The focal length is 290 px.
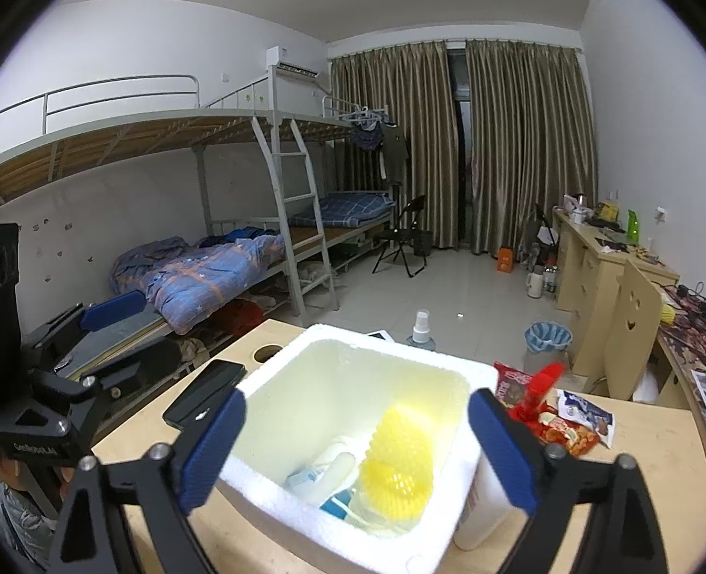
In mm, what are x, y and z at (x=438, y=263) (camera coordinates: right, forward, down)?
(902, 3024, -253)

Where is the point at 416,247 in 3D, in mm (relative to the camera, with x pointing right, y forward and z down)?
(696, 3150, -441)

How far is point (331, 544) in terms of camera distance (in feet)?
0.310

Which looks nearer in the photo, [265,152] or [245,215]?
[265,152]

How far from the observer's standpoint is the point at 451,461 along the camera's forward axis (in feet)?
0.443

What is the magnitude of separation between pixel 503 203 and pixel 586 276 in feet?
5.977

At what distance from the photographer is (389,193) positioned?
3.420m

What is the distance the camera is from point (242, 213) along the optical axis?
2666mm

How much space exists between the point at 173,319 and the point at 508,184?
3.230 meters

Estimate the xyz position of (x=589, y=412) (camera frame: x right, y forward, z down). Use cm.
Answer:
(33.2, 28.0, 16.7)

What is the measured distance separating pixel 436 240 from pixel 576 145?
6.999 feet

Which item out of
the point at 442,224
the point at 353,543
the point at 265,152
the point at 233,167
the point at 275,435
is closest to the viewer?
the point at 353,543

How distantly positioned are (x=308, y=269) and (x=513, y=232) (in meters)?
2.320

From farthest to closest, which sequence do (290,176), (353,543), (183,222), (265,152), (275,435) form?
(290,176) > (183,222) > (265,152) > (275,435) > (353,543)

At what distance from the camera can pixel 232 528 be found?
0.680ft

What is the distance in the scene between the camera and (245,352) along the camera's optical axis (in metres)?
0.515

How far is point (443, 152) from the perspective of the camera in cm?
304.1

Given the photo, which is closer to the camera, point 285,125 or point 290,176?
point 285,125

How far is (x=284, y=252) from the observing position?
1.757 meters

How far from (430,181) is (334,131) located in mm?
1287

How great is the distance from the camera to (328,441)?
28.7 centimetres

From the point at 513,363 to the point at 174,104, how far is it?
3.175 meters

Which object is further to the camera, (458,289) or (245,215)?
(245,215)
